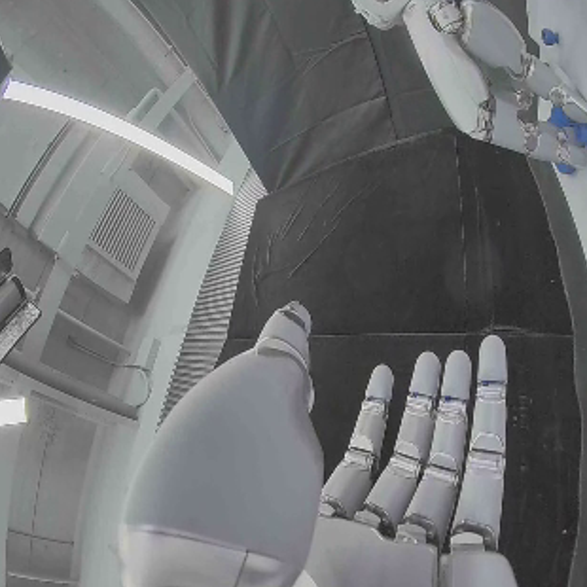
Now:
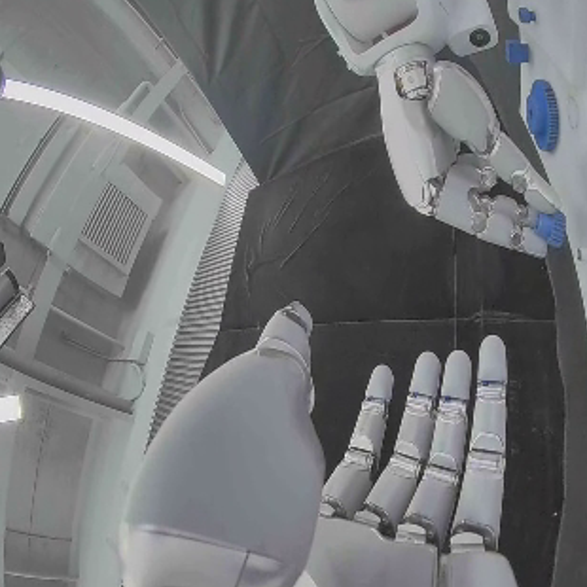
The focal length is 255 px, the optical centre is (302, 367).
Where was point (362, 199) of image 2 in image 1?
[371, 210]
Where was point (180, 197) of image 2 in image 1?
[188, 205]
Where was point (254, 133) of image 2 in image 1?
[263, 142]
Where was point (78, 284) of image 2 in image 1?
[86, 289]
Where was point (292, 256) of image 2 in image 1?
[300, 266]
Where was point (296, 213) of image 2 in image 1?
[304, 222]
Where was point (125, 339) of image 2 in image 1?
[132, 345]
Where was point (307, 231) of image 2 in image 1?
[316, 242]
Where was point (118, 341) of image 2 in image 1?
[124, 347]
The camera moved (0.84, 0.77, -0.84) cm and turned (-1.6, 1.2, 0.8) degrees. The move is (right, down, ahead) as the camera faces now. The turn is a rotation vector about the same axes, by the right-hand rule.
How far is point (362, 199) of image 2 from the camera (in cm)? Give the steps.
Same point in image 1: (371, 210)
Lens distortion: too large to triangulate
Depth by eye: about 94.6 cm
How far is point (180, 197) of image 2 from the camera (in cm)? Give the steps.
Same point in image 1: (188, 205)
Lens distortion: too large to triangulate
Depth by eye: about 231.5 cm
